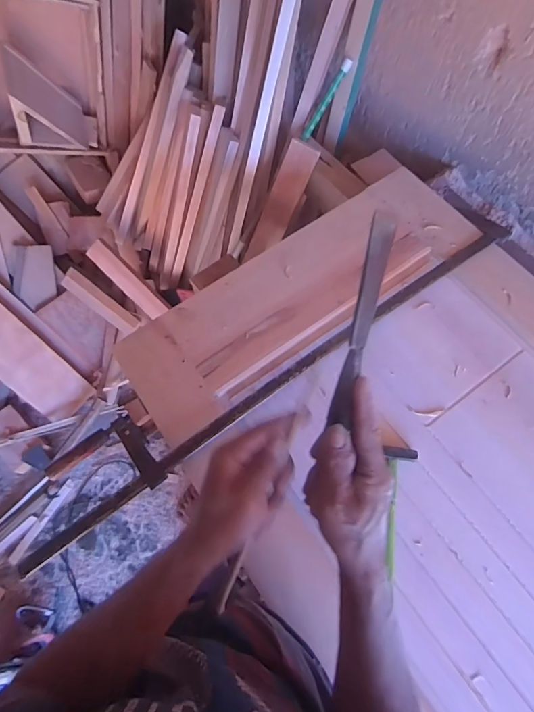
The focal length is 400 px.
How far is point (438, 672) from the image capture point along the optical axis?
58.2 cm

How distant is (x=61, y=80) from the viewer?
1.445 meters

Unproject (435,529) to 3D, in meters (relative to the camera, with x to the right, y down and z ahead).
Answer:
(0.275, 0.283, 0.653)

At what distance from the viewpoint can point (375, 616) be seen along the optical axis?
0.346 metres

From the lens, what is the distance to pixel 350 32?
86.0 cm

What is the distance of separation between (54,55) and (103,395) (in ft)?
3.934

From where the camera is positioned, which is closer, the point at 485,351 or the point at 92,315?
the point at 485,351

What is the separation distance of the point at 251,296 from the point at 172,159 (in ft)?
2.320

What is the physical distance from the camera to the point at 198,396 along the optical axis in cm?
74.4

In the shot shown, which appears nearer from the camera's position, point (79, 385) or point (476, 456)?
point (476, 456)

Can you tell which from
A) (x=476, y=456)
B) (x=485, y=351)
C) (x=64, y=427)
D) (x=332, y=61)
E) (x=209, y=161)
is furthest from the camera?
(x=64, y=427)

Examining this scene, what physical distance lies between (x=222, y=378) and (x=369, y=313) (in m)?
0.452

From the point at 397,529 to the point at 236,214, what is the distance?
924 mm

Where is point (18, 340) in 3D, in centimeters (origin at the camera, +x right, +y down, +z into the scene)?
(-84.2, -5.2, 135.7)

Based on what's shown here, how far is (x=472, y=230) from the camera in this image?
84.8 centimetres

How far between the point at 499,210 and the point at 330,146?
1.512 feet

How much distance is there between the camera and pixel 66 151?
1442 millimetres

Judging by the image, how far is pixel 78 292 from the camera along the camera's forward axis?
1.448 m

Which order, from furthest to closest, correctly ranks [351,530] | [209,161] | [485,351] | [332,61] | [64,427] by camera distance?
[64,427]
[209,161]
[332,61]
[485,351]
[351,530]

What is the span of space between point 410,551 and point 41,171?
1726mm

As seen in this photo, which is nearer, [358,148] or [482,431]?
[482,431]

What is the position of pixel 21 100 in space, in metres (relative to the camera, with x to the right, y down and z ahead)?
(-0.755, -0.784, 1.230)

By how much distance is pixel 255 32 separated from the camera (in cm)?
96.2
